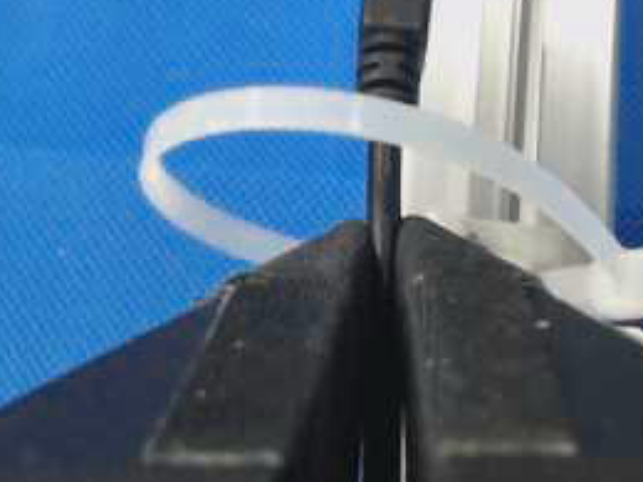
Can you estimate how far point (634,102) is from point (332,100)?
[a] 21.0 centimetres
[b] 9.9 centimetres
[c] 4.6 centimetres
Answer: b
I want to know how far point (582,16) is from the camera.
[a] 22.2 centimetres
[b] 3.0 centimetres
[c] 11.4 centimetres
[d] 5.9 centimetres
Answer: a
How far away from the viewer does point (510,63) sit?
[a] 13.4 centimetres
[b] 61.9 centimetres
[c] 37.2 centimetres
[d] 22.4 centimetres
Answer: d
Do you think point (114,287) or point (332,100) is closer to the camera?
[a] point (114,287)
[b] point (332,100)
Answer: b
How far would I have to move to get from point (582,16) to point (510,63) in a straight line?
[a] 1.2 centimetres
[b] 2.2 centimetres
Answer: a
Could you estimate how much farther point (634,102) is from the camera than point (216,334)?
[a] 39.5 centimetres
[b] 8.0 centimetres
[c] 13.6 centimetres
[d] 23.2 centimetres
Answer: c
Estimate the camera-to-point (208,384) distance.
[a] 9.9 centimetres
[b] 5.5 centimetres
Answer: a
